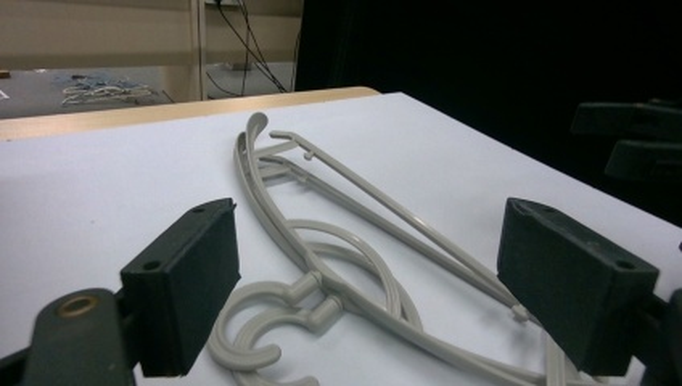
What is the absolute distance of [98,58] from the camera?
1378 millimetres

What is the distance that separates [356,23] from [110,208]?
1.337 metres

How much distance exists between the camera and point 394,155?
1.537 ft

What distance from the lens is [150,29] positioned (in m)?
1.437

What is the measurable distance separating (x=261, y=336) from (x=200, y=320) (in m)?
0.159

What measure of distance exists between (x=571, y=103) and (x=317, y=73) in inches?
40.75

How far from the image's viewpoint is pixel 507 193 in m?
0.433

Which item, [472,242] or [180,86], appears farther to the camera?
[180,86]

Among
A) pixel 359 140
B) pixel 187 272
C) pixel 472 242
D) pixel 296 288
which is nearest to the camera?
pixel 187 272

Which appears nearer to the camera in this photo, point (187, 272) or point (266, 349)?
point (187, 272)

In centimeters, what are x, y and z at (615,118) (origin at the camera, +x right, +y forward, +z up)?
(21.2, 26.6, 5.7)

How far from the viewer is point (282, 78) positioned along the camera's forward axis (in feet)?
6.522

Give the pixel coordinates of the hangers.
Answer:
[322,242]

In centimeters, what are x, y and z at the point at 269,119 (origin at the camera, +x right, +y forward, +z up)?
(-9.8, 48.6, 10.1)

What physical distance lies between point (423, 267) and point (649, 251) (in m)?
0.283

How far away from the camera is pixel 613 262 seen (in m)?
0.065

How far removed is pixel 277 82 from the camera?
1.987 m

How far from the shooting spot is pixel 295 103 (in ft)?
1.978
